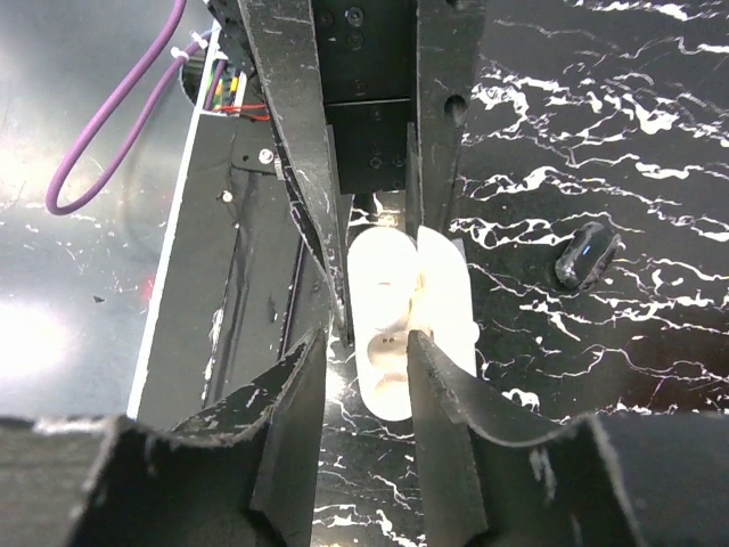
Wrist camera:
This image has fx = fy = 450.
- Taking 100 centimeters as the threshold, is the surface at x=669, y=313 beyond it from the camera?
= no
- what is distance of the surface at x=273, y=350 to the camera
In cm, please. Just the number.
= 41.7
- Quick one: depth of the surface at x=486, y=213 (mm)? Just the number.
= 436
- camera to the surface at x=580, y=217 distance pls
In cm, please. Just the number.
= 43.7
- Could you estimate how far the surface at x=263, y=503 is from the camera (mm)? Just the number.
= 64
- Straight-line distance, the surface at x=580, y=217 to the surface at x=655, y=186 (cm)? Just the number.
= 8.5
